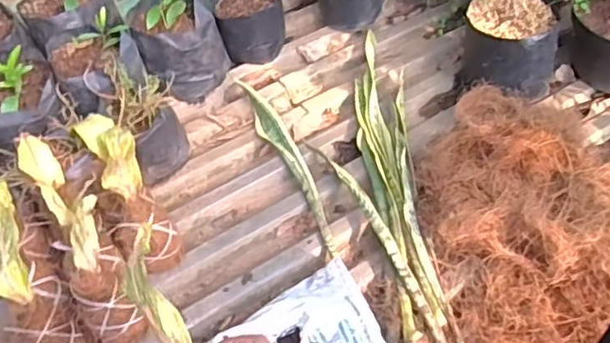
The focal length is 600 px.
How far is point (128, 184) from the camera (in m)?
0.836
